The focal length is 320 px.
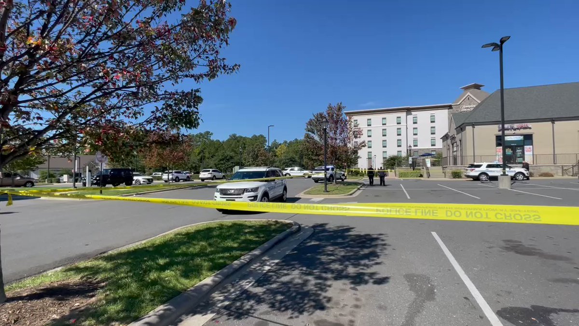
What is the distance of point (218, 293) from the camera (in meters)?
4.41

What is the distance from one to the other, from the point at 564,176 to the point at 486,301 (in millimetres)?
41273

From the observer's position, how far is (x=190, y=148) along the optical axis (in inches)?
1234

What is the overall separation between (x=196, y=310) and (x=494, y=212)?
14.2 ft

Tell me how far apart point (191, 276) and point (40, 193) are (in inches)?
149

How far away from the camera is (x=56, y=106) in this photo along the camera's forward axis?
13.4 feet

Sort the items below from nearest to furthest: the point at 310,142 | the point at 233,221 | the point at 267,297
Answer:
the point at 267,297
the point at 233,221
the point at 310,142

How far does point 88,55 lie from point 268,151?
186 ft

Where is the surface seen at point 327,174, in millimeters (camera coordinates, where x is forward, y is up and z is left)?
(29609, -1065, -3528)

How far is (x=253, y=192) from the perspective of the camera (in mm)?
11195

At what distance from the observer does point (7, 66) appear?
12.1ft

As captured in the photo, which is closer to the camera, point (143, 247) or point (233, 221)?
point (143, 247)

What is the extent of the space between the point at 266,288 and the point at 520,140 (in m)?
46.7

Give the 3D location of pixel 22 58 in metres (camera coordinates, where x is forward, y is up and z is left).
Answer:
(3.70, 1.20, 3.06)

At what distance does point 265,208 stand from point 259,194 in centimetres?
606

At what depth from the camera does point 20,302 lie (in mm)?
3828

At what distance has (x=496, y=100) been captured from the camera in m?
44.3

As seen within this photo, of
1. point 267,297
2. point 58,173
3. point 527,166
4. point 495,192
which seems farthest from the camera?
point 58,173

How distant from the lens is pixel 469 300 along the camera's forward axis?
4090 millimetres

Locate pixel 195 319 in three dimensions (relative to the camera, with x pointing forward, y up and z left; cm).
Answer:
(370, -180, 108)

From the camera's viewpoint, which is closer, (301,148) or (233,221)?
(233,221)

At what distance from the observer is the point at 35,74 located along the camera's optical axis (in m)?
3.59

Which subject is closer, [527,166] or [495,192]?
[495,192]
